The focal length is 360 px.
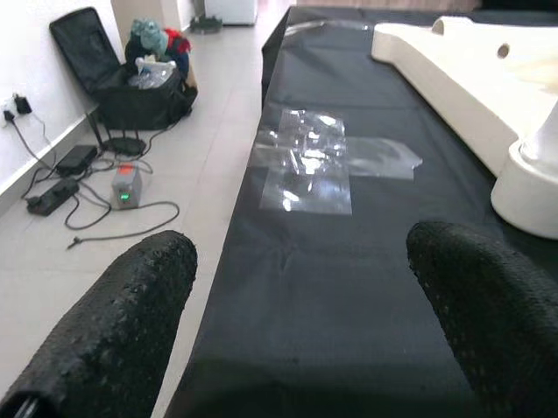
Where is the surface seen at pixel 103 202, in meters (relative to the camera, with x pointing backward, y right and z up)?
(-1.335, -0.659, 0.025)

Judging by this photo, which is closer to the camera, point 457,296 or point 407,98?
point 457,296

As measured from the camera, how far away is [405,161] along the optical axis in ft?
0.850

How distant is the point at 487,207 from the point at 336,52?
35.1 cm

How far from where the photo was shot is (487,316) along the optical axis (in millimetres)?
68

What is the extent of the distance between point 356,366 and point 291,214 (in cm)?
9.4

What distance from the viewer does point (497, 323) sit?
0.065m

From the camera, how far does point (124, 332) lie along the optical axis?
6.2cm

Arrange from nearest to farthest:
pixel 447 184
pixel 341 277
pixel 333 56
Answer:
1. pixel 341 277
2. pixel 447 184
3. pixel 333 56

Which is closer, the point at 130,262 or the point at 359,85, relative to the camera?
the point at 130,262

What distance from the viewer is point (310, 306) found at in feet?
0.530

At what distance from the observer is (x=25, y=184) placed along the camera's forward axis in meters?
1.369

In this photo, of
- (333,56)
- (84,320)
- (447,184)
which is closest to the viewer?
(84,320)

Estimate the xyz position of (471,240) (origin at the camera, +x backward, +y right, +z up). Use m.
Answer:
(-0.078, 0.043, -0.007)

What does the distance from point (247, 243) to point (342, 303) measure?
58mm

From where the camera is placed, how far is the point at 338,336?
0.495 ft

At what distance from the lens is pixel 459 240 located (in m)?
0.080

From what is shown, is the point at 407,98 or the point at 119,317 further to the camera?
the point at 407,98

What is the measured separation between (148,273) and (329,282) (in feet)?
0.369

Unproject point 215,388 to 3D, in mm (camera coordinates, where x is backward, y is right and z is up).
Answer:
(-137, -25, -70)

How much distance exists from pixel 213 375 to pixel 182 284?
66 mm

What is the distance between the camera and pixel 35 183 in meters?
1.411

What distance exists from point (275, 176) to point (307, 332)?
115 millimetres
